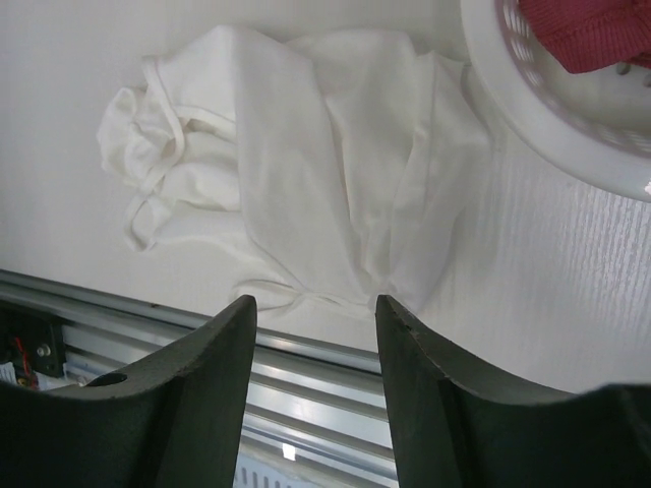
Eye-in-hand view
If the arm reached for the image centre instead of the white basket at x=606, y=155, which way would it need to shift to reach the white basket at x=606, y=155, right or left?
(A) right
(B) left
A
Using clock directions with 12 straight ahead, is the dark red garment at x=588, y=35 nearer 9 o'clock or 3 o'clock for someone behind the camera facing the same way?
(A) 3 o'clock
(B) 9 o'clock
A
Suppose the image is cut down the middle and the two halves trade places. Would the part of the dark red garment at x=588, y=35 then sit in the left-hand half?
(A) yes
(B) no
A
